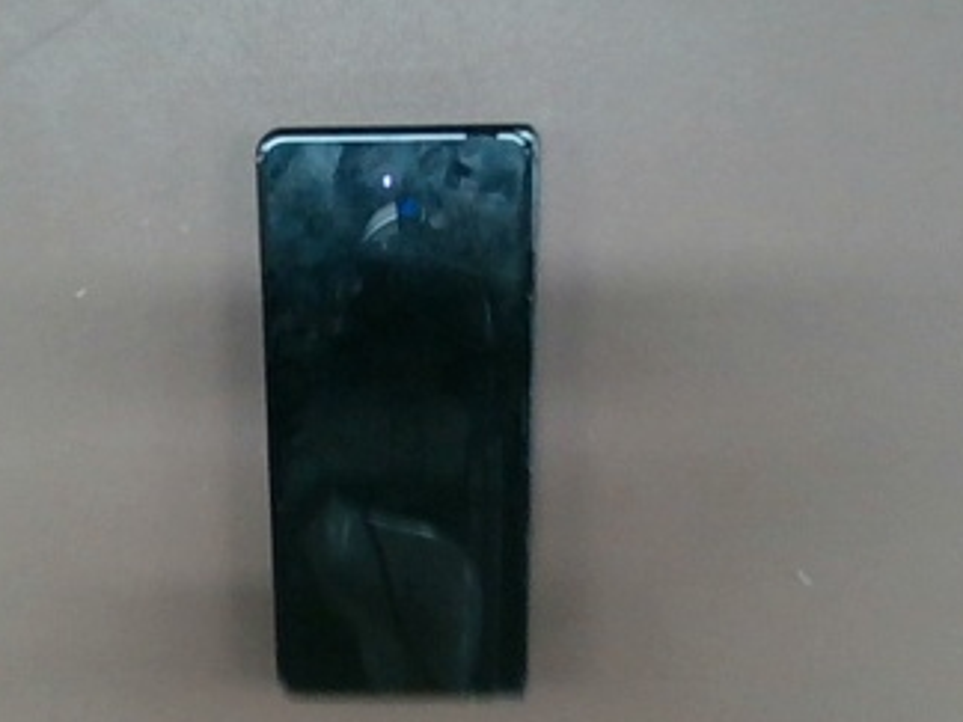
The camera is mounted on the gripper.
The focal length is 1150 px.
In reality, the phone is 7 cm wide.
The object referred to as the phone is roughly 16 cm long.
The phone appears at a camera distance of 29 cm.
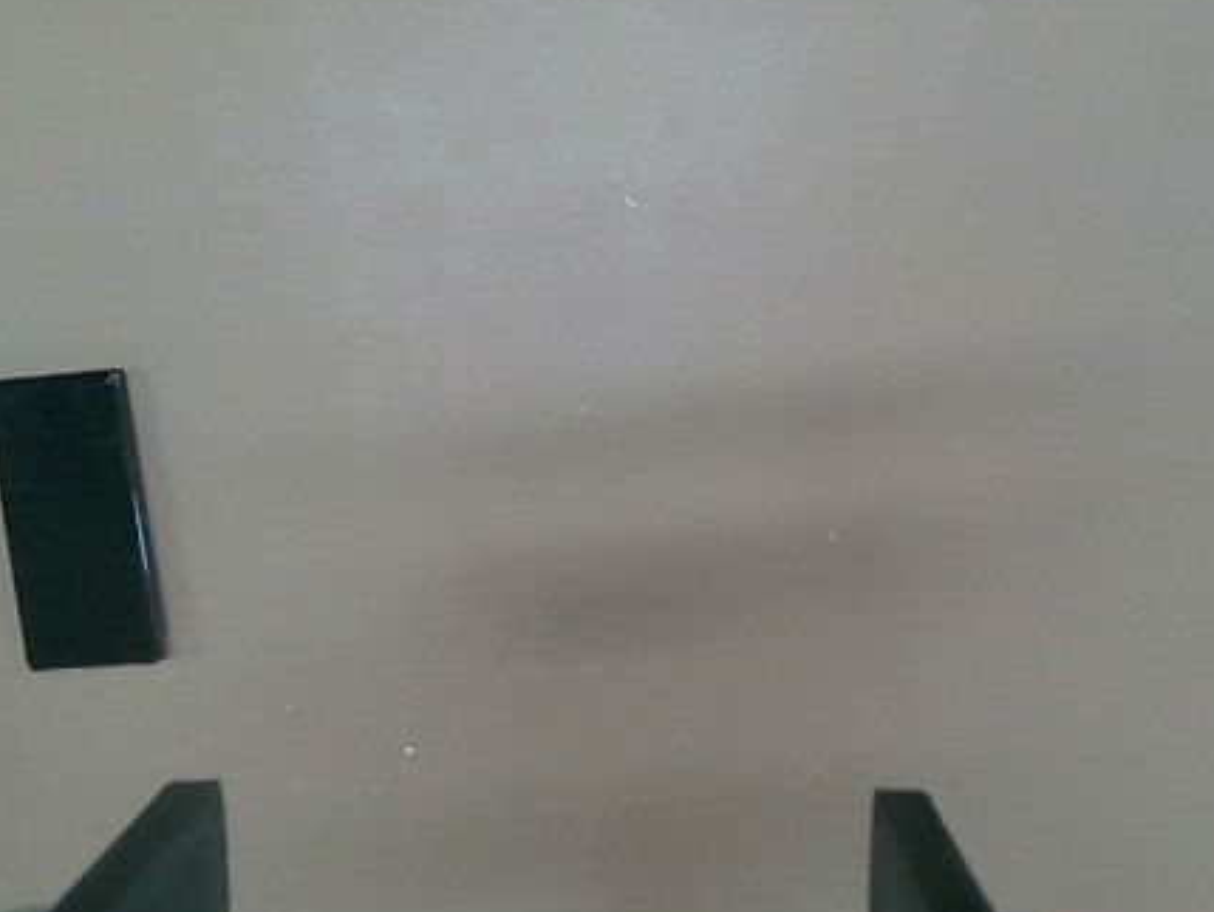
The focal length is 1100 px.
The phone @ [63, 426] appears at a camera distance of 56 cm.
